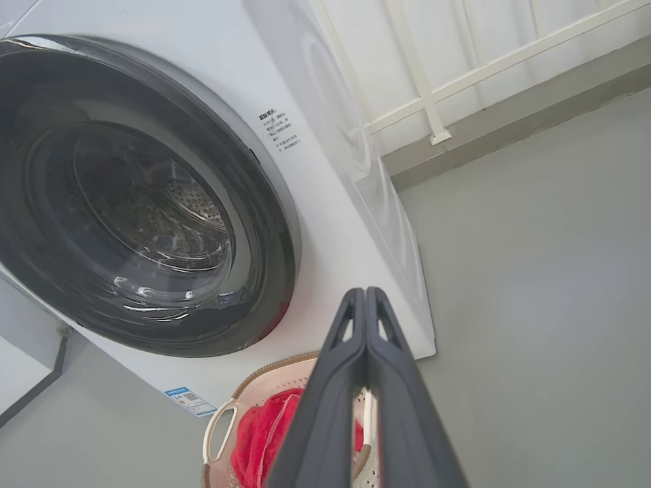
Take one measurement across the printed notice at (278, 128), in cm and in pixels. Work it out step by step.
Real size ≈ 4.5 cm
Edges: (269, 110), (289, 148)
Size in pixels = sqrt((289 - 269)^2 + (148 - 110)^2) = 43 px
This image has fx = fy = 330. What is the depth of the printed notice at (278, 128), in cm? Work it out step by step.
Depth = focal length * real size / size in pixels = 330 * 4.5 / 43 = 34.5 cm
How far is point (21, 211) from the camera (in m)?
0.440
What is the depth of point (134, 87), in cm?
31.2
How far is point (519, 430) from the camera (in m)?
0.440
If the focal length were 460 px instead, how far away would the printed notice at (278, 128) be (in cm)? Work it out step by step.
Depth = focal length * real size / size in pixels = 460 * 4.5 / 43 = 48.1 cm
